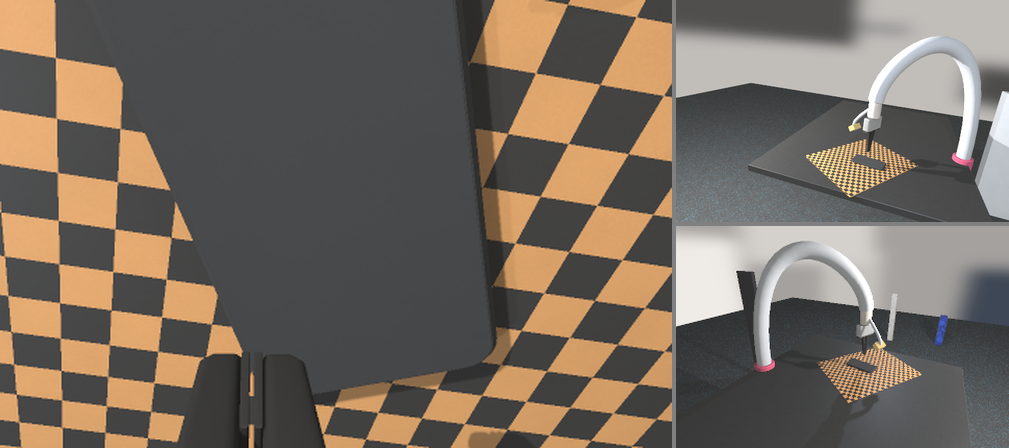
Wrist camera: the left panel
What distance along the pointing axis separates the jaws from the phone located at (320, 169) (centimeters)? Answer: approximately 5.3 cm
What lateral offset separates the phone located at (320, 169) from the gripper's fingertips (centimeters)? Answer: 1.5 cm right
